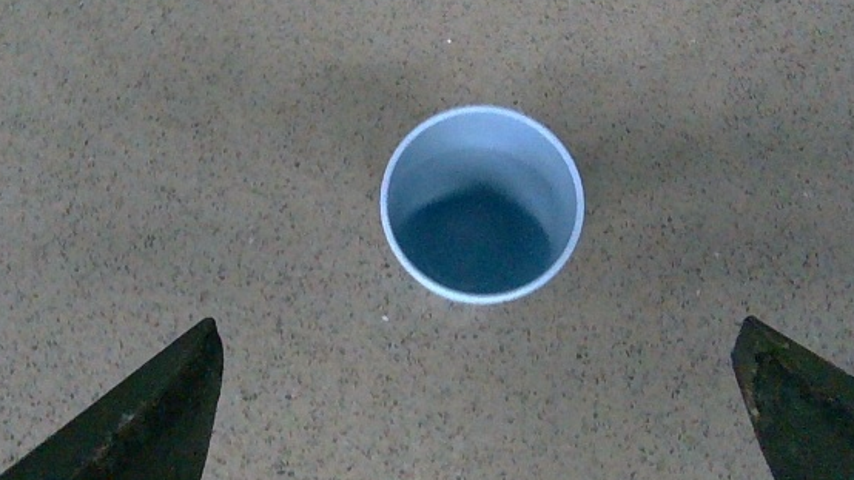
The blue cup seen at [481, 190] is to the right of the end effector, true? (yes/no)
yes
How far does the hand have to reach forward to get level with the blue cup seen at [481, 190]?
approximately 20.6 cm
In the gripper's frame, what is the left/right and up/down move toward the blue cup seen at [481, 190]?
2.7 cm right, 8.2 cm down
